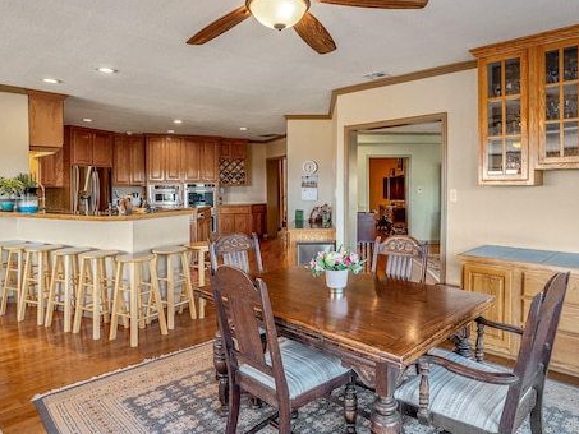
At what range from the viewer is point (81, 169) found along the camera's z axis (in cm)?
782

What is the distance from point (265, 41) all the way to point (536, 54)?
2110mm

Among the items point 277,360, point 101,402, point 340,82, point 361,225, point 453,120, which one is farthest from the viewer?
point 361,225

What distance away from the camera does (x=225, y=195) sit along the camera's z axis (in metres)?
9.64

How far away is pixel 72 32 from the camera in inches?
120

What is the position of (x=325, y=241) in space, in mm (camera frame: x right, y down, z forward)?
(470, 307, 5038)

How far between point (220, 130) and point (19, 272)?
178 inches

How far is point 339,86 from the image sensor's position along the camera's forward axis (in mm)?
4503

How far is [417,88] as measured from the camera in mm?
3905

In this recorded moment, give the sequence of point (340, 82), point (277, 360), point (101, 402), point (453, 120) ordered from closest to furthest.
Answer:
point (277, 360), point (101, 402), point (453, 120), point (340, 82)

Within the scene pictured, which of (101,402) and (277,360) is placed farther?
(101,402)

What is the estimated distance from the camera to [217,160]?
911 cm

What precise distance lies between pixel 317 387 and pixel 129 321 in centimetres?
273

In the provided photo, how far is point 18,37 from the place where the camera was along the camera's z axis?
3.21 m

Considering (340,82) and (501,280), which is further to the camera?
(340,82)

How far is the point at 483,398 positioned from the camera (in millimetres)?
1599

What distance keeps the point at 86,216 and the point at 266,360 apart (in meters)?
2.95

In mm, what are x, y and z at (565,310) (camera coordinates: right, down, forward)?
(1912, 650, 2596)

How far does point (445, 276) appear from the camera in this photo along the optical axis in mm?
3795

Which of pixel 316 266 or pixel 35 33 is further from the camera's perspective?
pixel 35 33

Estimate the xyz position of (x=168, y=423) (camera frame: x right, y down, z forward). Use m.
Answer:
(-0.67, 1.17, 2.42)

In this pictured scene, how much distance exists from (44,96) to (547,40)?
5.42 m

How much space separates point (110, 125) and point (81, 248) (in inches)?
153
